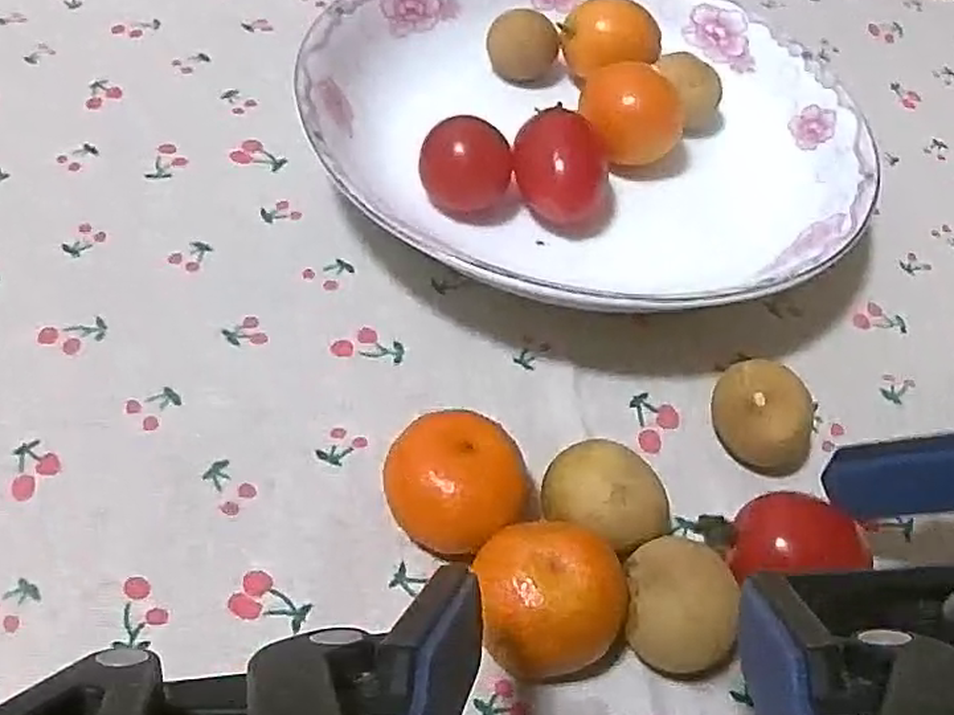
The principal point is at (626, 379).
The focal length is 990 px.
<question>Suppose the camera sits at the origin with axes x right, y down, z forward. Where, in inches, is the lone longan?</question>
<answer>(1.5, 0.4, 9.6)</answer>
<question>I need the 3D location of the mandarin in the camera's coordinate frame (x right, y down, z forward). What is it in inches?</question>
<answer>(-0.5, 1.8, 7.6)</answer>
